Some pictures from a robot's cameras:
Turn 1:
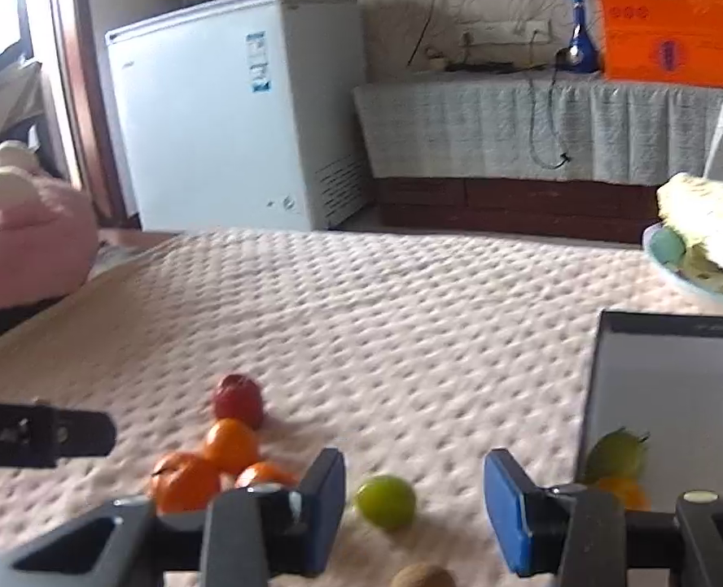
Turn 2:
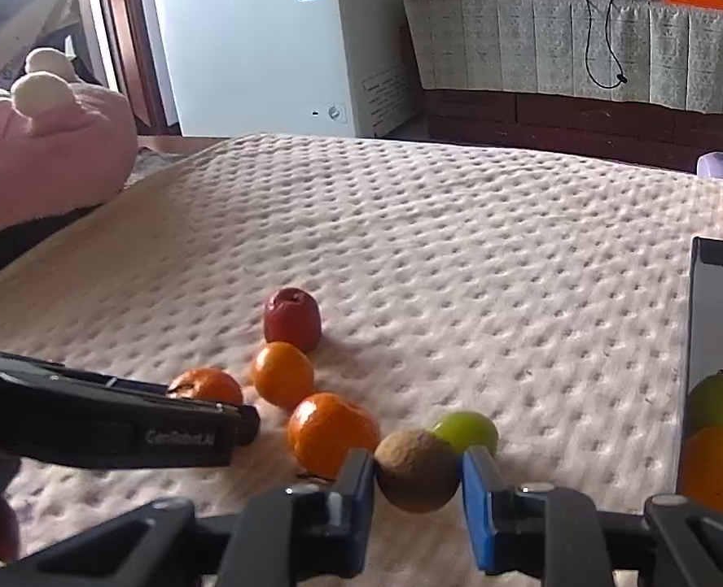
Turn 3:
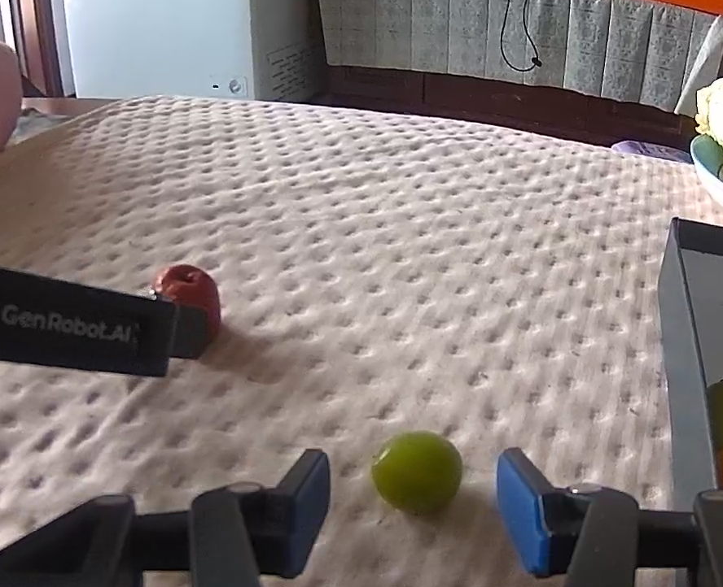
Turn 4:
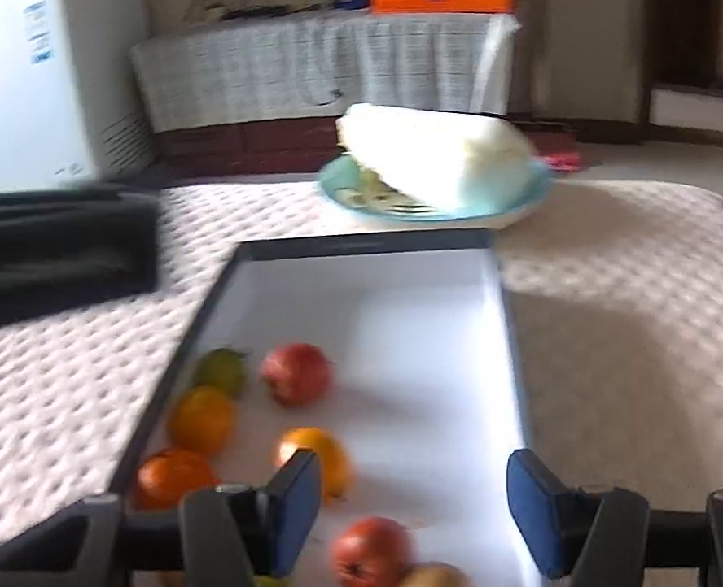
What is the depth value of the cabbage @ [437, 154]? approximately 45.9 centimetres
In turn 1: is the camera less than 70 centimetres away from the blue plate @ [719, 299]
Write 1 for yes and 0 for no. 1
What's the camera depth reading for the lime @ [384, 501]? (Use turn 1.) approximately 26.4 centimetres
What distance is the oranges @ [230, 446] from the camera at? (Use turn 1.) approximately 31.5 centimetres
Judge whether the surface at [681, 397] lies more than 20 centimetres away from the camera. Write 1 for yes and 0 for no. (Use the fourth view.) 1
